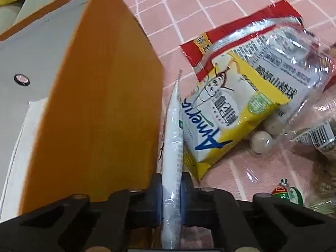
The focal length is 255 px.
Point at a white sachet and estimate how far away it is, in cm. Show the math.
Pixel: (174, 136)
Edges: (161, 161), (183, 161)
Size in pixels = 183 - 161 = 22 px
Actual size ≈ 1.2 cm
Distance from the camera = focal length * actual size / size in pixels = 255 * 1.2 / 22 = 13.9 cm
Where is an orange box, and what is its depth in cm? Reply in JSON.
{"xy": [90, 109], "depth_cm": 13.1}
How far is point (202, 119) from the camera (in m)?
0.17
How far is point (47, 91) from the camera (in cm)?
29.5
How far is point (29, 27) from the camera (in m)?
0.21
